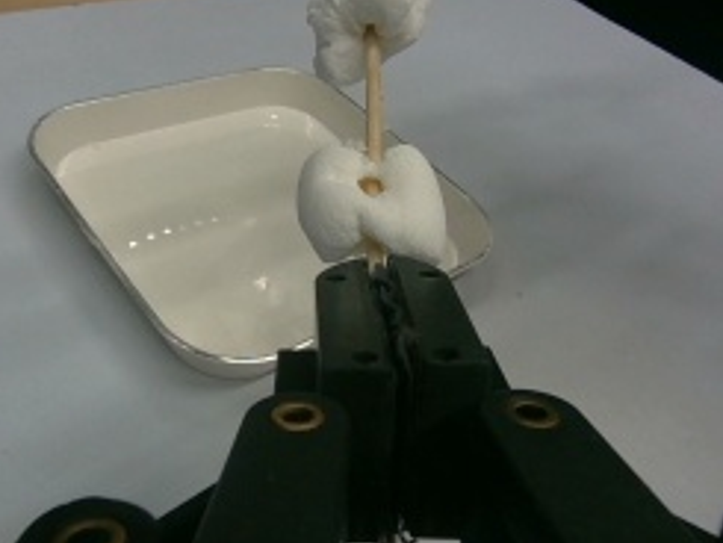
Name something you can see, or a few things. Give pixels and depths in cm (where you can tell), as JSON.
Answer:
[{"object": "white tray", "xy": [134, 293], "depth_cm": 19.9}, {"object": "wooden skewer", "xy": [373, 78]}, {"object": "marshmallow skewer", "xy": [370, 160]}]

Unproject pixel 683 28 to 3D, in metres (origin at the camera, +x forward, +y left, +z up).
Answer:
(0.733, -0.350, 0.266)

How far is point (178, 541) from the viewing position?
60mm

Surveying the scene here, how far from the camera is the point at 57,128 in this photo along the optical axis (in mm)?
250

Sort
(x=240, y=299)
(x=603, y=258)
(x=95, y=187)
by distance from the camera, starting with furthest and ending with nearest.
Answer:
(x=603, y=258) > (x=95, y=187) > (x=240, y=299)

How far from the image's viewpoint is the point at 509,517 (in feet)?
0.212

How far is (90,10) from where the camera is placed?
0.351 metres

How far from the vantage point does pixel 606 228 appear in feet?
1.071

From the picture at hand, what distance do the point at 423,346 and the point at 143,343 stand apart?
149mm

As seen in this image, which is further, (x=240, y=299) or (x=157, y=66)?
(x=157, y=66)

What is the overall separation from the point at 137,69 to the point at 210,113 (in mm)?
54

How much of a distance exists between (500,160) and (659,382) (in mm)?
141

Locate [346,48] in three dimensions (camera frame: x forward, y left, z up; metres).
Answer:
(0.155, 0.004, 0.054)

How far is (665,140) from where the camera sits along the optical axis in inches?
16.39

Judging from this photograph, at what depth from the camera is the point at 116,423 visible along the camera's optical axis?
183mm

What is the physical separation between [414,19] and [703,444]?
0.626 feet

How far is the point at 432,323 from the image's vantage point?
0.288ft

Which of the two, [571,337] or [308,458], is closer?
[308,458]
